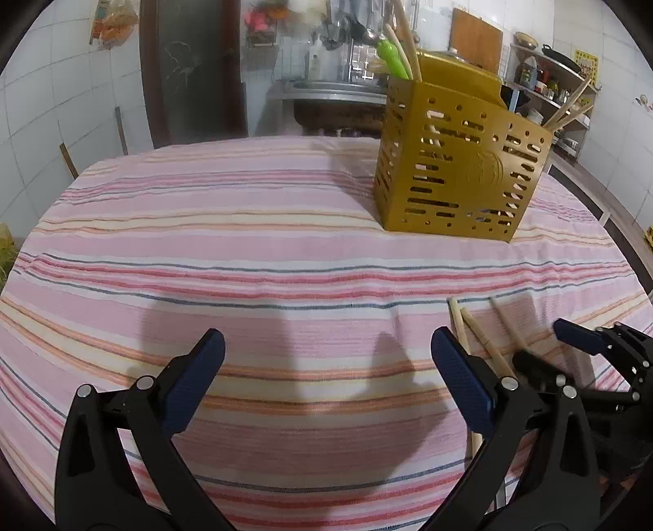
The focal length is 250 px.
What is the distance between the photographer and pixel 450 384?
87 mm

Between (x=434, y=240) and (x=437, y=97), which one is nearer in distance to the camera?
(x=437, y=97)

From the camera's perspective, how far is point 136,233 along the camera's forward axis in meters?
0.187

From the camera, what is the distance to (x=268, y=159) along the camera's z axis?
291 millimetres

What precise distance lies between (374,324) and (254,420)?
8.9 centimetres

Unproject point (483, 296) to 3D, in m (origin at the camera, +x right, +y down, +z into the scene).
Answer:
(0.121, 0.028, 0.166)

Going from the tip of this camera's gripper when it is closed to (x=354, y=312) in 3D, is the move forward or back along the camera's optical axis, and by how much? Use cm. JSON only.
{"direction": "forward", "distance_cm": 2.3}

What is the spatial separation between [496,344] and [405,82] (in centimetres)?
19.7

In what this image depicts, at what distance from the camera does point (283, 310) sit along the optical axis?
0.152m

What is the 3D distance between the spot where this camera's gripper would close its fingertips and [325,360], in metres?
0.020

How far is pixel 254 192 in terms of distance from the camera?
0.238 meters

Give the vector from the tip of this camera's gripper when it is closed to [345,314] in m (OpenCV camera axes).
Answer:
(0.012, -0.002, 0.023)

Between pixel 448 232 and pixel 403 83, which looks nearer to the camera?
pixel 403 83

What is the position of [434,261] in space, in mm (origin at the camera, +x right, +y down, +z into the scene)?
(87, 1, 189)

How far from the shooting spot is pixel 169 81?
98.1cm

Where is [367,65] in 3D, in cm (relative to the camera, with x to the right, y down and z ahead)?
(22.4, -106.2, 105.8)

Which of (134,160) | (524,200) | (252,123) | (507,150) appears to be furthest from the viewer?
(252,123)

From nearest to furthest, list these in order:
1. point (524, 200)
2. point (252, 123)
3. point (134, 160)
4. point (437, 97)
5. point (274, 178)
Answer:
point (437, 97), point (524, 200), point (274, 178), point (134, 160), point (252, 123)

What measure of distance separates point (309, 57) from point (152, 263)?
4.466 feet

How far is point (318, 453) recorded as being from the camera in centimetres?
9.5

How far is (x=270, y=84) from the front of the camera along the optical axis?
1.133 m

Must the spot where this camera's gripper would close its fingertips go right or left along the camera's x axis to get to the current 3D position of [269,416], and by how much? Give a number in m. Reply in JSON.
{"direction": "left", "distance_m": 0.028}

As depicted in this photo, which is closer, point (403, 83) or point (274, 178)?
point (403, 83)

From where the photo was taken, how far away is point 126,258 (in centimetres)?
16.5

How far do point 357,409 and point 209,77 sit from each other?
1600 millimetres

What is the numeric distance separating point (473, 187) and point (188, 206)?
0.865ft

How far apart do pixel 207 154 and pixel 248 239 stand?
20.6cm
